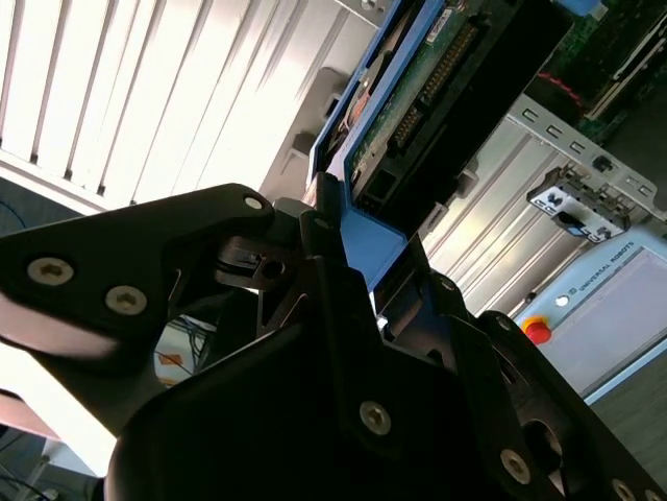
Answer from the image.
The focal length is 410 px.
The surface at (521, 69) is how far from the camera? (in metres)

Somewhere near 0.117 metres.

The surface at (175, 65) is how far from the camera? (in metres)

Somewhere near 0.426 metres.

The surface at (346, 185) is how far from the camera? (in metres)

Somewhere near 0.151 metres.

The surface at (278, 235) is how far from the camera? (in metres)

Somewhere near 0.111 metres.

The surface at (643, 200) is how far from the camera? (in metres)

Somewhere near 0.308 metres.

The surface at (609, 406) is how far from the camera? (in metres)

Somewhere near 1.976 metres.

